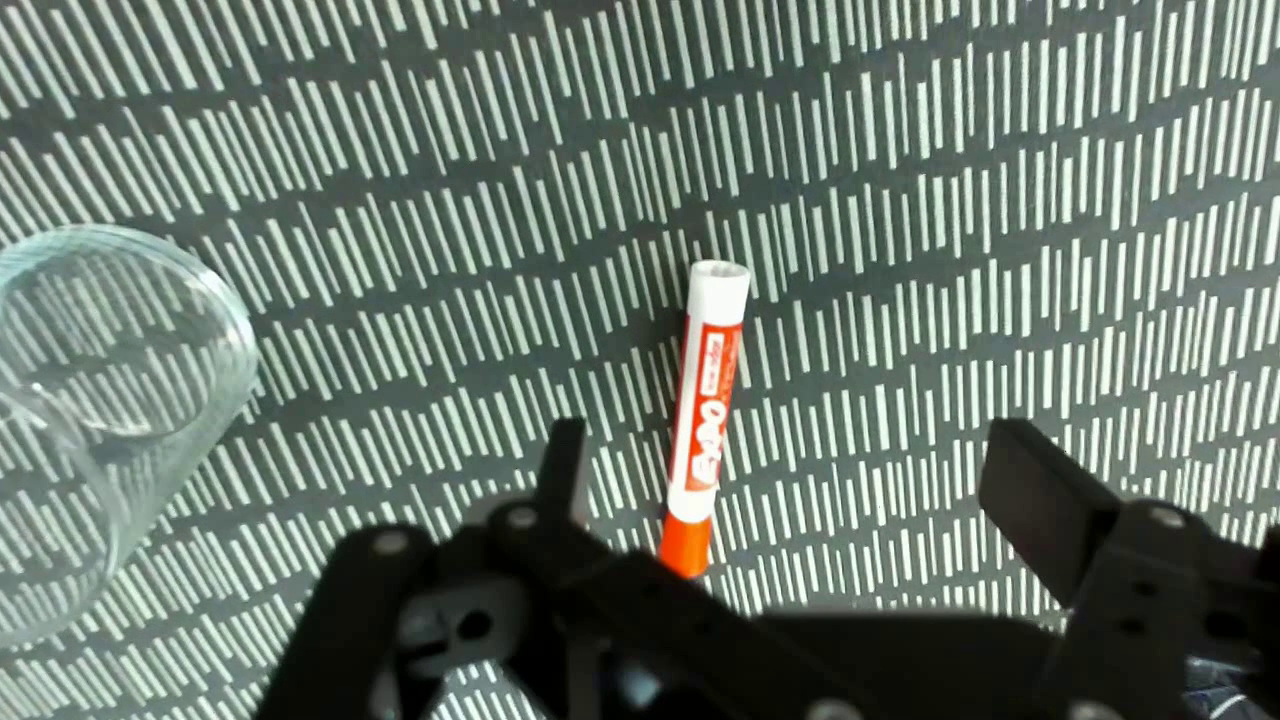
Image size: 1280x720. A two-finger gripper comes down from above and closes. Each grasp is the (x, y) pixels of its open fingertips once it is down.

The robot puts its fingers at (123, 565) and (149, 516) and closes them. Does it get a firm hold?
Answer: No

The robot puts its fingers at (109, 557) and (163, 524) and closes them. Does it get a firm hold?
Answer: No

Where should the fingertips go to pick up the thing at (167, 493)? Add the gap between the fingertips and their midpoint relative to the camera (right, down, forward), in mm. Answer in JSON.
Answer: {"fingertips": [[68, 484], [211, 569]], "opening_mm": 49, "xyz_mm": [-162, 54, 236]}

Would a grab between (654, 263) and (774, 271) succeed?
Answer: No

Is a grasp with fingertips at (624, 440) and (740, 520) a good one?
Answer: Yes

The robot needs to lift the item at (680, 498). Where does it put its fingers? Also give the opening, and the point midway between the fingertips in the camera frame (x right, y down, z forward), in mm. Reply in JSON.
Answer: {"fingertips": [[639, 405], [749, 411]], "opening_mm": 39, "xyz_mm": [17, 16, 253]}

